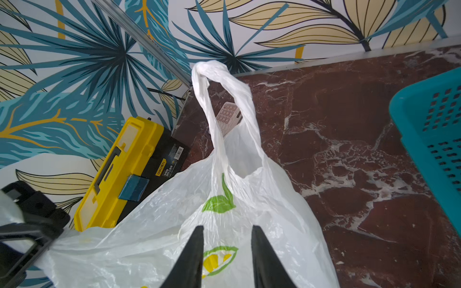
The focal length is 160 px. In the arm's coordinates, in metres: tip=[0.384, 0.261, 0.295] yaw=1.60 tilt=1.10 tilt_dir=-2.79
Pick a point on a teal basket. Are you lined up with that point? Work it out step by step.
Teal basket: pixel (415, 107)
Going straight down, the gripper lands at: (309, 243)
Gap right in the image ≈ 0.186 m
Gap up in the image ≈ 0.150 m
Image right, in the arm's axes = (cos(yaw), sin(yaw)) = (cos(1.60), sin(1.60)) = (-0.029, 1.000)
Image up, in the arm's axes = (-sin(yaw), cos(yaw)) = (-1.000, -0.029)
Move = gap right × image right + gap up × image up = 0.186 × (-0.029, 1.000) + 0.150 × (-1.000, -0.029) = (-0.155, 0.182) m
New position = tip + move = (0.384, 0.261) + (-0.155, 0.182) = (0.229, 0.443) m
Distance to move = √((-0.155)² + 0.182²) = 0.239 m
Lined up (within 0.02 m)? 0.239 ≥ 0.02, so no
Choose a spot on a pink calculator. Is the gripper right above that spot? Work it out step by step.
Pink calculator: pixel (229, 115)
Going straight down, the gripper lands at: (309, 243)
Gap right in the image ≈ -0.148 m
Gap up in the image ≈ 0.321 m
Image right, in the arm's axes = (cos(yaw), sin(yaw)) = (cos(1.60), sin(1.60)) = (-0.029, 1.000)
Image up, in the arm's axes = (-sin(yaw), cos(yaw)) = (-1.000, -0.029)
Move = gap right × image right + gap up × image up = -0.148 × (-0.029, 1.000) + 0.321 × (-1.000, -0.029) = (-0.317, -0.157) m
New position = tip + move = (0.384, 0.261) + (-0.317, -0.157) = (0.067, 0.104) m
Distance to move = √((-0.317)² + (-0.157)²) = 0.354 m
Lined up (within 0.02 m)? 0.354 ≥ 0.02, so no
